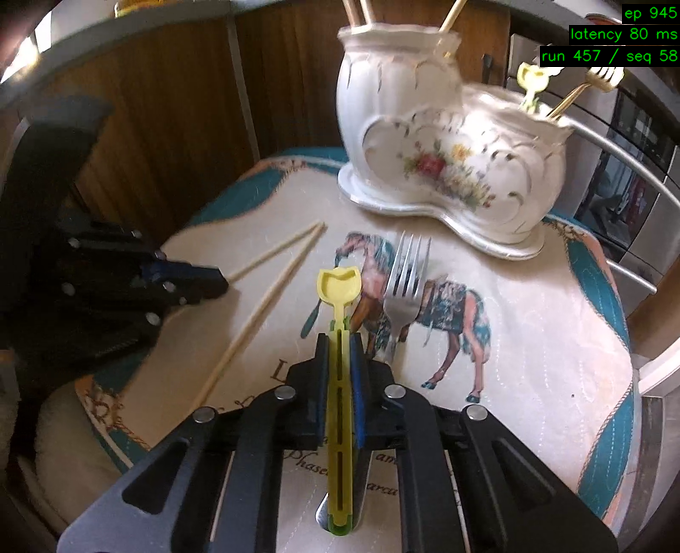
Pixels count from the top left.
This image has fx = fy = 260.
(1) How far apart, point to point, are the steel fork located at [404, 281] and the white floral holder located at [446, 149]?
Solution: 0.091 m
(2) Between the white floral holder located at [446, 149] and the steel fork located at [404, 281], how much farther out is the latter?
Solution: 0.034 m
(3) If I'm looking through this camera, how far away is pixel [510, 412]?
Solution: 0.107 m
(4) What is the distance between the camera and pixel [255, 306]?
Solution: 0.165 m
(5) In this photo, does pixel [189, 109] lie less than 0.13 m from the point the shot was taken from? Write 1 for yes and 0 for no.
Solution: 0
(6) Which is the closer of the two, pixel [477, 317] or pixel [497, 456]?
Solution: pixel [497, 456]
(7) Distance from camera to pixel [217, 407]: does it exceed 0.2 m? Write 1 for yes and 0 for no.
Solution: 0
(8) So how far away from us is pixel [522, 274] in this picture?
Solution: 0.165 m
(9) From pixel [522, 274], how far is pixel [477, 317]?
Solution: 0.063 m
